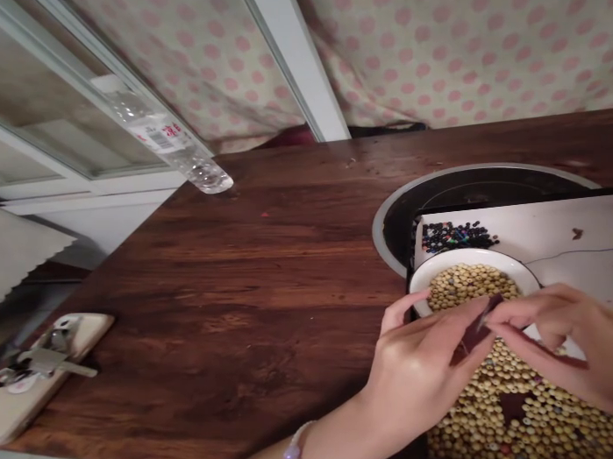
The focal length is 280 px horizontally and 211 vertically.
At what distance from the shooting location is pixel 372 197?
43.2 centimetres

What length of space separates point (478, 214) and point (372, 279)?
0.174 metres

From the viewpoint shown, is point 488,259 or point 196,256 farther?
point 196,256

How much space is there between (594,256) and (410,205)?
0.241 metres

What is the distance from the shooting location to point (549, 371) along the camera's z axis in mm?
116

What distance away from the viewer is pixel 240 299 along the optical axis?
1.212 ft

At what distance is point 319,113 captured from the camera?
61.1 cm

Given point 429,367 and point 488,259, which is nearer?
point 429,367

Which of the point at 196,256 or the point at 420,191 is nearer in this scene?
the point at 420,191

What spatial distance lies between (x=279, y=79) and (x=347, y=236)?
0.453 m

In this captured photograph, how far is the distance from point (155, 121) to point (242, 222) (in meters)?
0.216

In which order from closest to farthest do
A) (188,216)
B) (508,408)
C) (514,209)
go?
(508,408) → (514,209) → (188,216)

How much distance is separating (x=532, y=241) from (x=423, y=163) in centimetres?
28.1

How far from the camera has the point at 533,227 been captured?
0.861 ft

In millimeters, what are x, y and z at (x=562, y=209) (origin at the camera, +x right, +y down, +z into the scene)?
(298, -37, 262)

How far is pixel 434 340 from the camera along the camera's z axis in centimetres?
13.5

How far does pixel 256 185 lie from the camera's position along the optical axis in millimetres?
599

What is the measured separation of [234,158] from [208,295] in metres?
0.516

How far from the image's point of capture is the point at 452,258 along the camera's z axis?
9.55 inches

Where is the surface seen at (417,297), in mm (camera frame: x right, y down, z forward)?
(78, 65, 182)

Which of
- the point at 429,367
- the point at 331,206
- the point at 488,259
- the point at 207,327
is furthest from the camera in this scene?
the point at 331,206

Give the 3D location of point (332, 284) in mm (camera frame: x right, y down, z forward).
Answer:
(30, 86, 330)

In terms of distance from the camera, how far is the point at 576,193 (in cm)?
27.6
